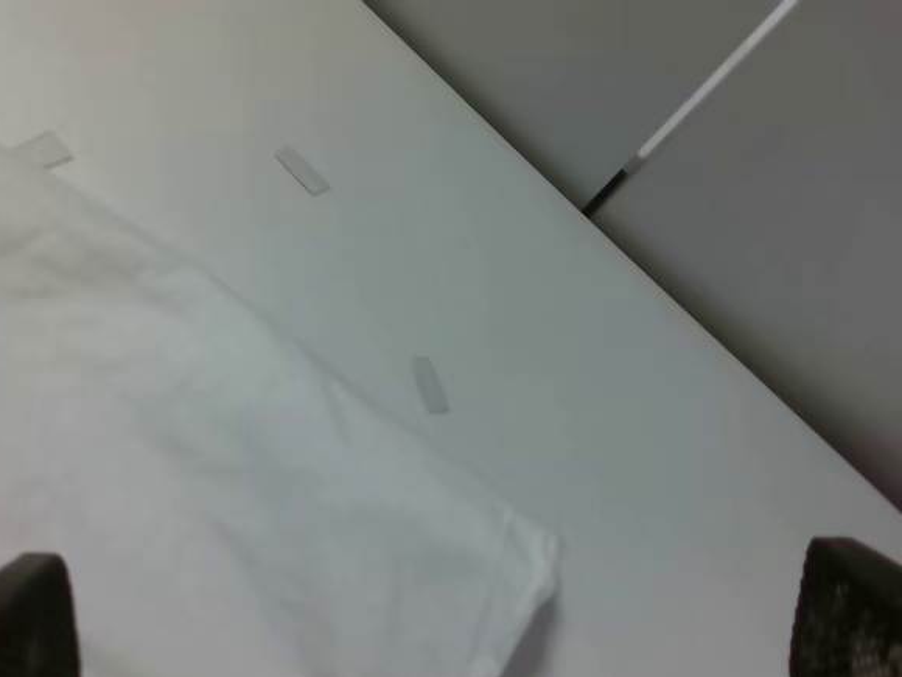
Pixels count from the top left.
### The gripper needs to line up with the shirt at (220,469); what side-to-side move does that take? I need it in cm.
left by 8.2cm

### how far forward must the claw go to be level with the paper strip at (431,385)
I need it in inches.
13.0in

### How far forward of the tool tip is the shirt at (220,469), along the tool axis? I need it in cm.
26.1cm

